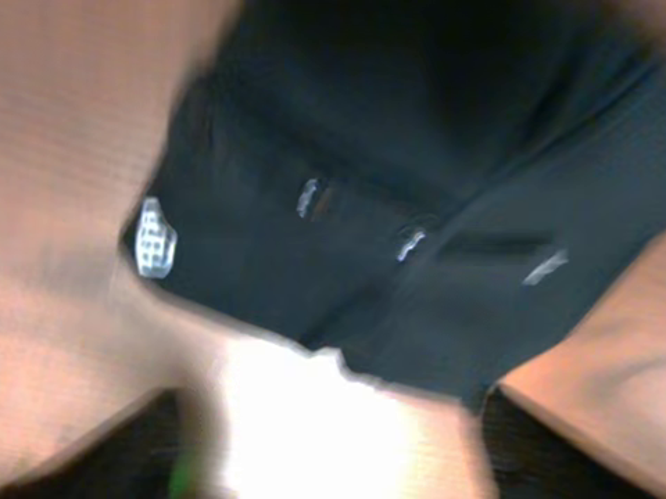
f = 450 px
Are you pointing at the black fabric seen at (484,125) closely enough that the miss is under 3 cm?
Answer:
no
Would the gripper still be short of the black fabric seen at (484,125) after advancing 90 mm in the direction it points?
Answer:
yes
